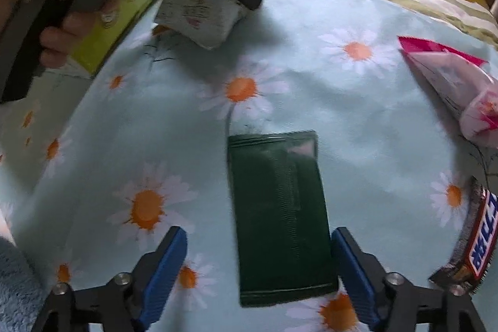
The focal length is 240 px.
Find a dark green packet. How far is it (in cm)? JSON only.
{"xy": [287, 263], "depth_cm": 11.1}
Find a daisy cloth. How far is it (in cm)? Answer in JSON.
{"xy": [107, 161], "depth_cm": 15.9}
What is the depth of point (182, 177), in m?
0.141
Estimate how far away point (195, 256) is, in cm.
12.6
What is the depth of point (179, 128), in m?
0.153
